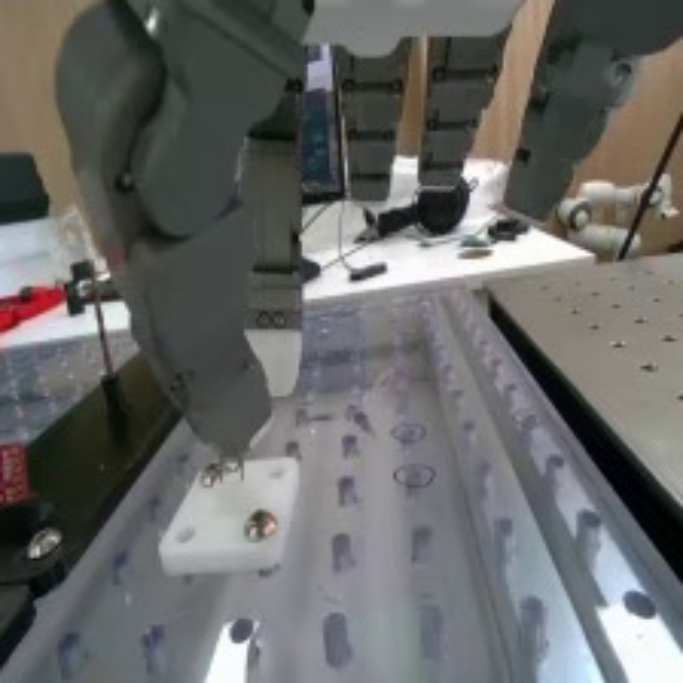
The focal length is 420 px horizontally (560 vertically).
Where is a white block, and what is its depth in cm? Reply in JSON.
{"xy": [221, 519], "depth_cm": 13.6}
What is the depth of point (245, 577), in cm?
12.3
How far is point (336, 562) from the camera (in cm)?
12.4
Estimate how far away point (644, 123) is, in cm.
235.6
